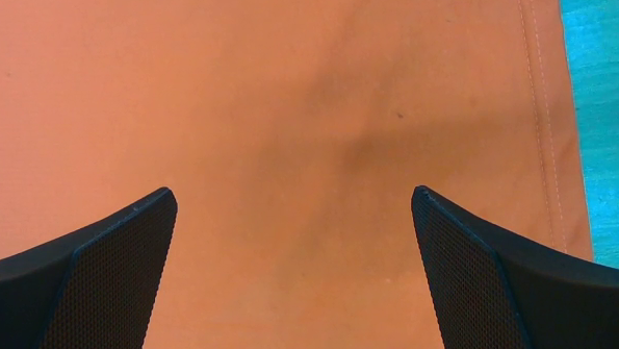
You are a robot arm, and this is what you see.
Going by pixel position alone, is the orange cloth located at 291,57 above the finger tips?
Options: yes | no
yes
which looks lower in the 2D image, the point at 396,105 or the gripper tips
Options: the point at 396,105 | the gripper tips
the gripper tips
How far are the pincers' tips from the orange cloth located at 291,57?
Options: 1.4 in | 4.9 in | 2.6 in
4.9 in
